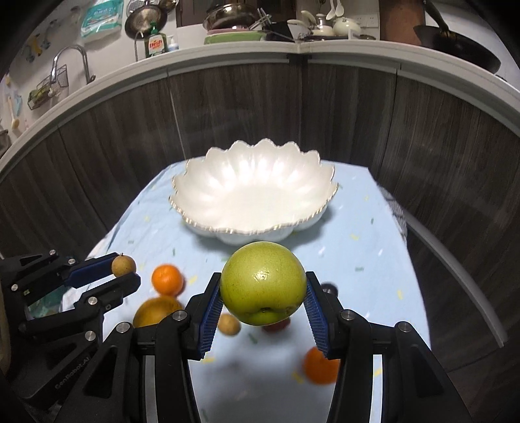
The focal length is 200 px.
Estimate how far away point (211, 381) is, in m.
0.16
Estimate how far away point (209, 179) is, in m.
0.40
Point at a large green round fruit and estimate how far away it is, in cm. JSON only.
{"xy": [262, 279], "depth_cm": 9.1}
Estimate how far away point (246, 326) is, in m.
0.21
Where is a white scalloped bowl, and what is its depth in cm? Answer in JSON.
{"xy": [242, 194], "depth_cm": 38.9}
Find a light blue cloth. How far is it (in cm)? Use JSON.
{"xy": [250, 378], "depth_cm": 16.4}
